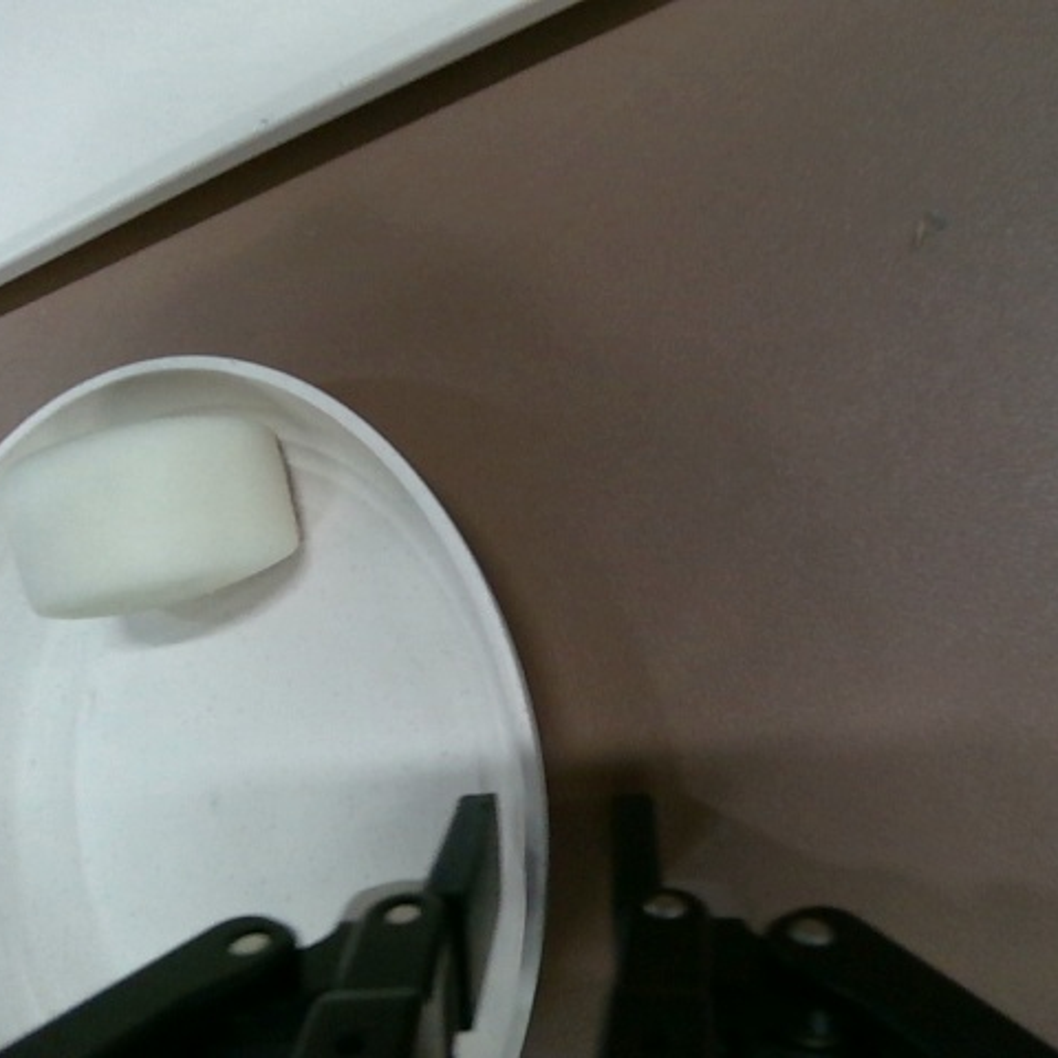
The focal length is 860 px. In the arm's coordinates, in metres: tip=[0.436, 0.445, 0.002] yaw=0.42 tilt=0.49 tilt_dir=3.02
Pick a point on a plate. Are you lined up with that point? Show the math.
Plate: at (122, 783)
Going straight down, the gripper lands at: (553, 842)
Offset right in the image ≈ -0.114 m
Offset up in the image ≈ 0.006 m
Image right, in the arm's axes = (cos(yaw), sin(yaw)) = (cos(0.42), sin(0.42)) = (0.913, 0.408)
Image up, in the arm's axes = (-sin(yaw), cos(yaw)) = (-0.408, 0.913)
Move = offset right · image right + offset up · image up = -0.114 · (0.913, 0.408) + 0.006 · (-0.408, 0.913) = (-0.107, -0.041) m
Goal = tip + move = (0.436, 0.445) + (-0.107, -0.041) = (0.329, 0.404) m
Length of the move = √((-0.107)² + (-0.041)²) = 0.115 m
Lined up (within 0.02 m)? 0.115 ≥ 0.02, so no
